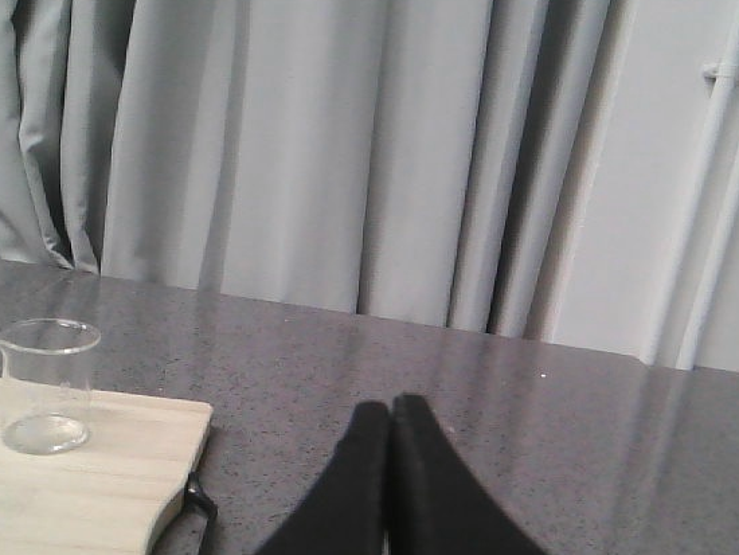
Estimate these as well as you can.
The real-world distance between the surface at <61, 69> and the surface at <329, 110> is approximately 28.0cm.
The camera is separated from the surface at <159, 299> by 72.0cm.
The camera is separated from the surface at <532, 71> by 72.0cm.
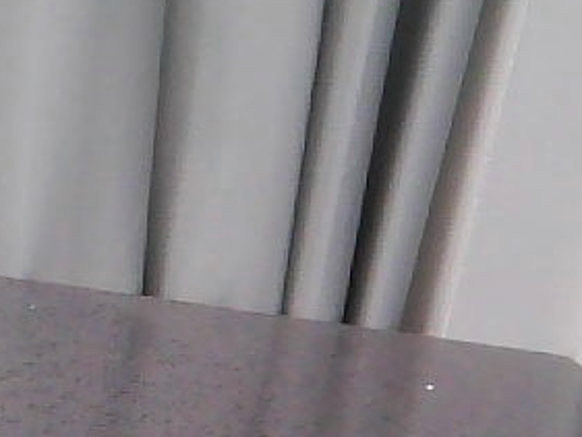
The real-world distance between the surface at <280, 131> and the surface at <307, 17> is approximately 8.4cm.
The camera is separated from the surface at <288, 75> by 74.6cm.
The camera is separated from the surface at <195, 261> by 78.8cm.
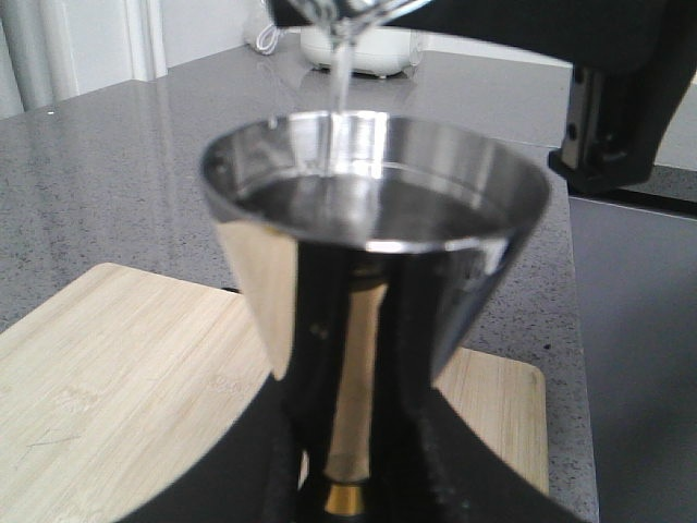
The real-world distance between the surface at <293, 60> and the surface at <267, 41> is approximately 7.4cm.
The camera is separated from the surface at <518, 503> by 6.6cm.
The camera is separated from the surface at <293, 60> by 102.3cm.
